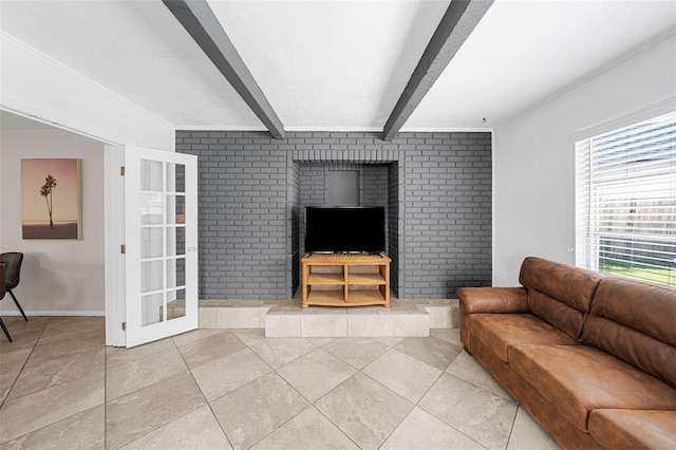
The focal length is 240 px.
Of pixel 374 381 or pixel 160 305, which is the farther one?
pixel 160 305

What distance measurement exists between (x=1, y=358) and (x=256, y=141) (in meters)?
3.28

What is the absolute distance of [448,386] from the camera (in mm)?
1886

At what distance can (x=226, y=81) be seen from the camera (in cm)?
208

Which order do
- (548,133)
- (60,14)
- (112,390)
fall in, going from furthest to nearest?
(548,133), (112,390), (60,14)

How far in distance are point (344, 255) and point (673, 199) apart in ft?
9.06

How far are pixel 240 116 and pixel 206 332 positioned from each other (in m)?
2.55

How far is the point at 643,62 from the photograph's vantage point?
1707 millimetres

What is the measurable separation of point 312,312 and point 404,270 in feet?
4.38

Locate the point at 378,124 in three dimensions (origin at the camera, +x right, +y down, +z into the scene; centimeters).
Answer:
(52, -128, 301)

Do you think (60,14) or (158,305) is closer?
(60,14)

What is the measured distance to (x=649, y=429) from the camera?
3.29ft

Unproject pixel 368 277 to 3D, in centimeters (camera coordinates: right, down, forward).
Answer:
(39, 68, 310)

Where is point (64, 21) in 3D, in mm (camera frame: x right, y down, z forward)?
(-1662, -1238, 1447)

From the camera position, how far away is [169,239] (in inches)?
110

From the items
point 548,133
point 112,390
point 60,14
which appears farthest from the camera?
point 548,133

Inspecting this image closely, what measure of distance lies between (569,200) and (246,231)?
3.59m

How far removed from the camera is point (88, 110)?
2102mm

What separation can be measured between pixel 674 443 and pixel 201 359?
2961mm

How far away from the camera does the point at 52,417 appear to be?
160cm

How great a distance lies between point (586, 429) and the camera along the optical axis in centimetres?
116

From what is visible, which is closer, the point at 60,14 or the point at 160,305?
the point at 60,14

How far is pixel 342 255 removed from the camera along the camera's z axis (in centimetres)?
316
